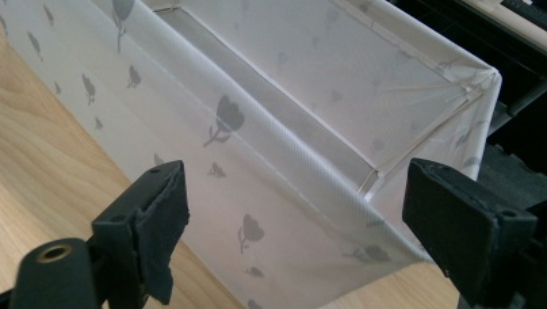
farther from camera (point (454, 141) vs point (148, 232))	point (454, 141)
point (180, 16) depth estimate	50.3 cm
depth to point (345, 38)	37.8 cm
